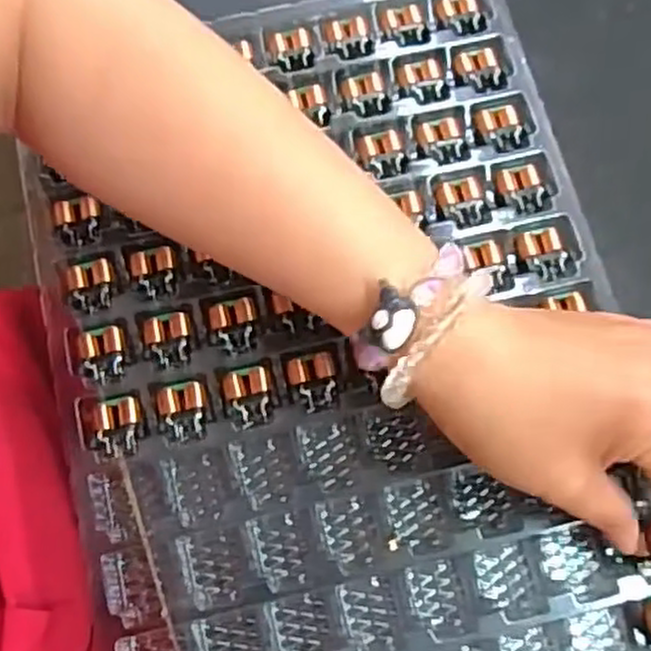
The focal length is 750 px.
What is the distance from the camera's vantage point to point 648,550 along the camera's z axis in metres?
0.278

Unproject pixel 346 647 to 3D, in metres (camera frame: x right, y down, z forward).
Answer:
(0.008, 0.128, 0.286)

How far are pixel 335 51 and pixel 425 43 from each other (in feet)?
0.141

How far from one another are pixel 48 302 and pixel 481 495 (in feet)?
0.654

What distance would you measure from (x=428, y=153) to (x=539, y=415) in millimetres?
154

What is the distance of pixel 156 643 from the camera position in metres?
0.285

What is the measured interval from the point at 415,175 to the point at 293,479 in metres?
0.146

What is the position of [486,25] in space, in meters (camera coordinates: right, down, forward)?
(0.077, -0.141, 0.368)

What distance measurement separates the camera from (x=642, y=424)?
0.771 ft

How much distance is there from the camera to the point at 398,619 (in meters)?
0.290

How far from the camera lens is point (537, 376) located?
24.5 centimetres

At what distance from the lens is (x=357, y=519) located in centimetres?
30.4

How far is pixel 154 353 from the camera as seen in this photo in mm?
314

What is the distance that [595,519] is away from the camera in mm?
271

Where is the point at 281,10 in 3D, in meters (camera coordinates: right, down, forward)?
(-0.021, -0.149, 0.371)

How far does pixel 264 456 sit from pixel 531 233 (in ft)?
0.505

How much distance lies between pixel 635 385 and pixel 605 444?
0.070ft

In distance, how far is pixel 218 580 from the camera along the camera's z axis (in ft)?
0.969
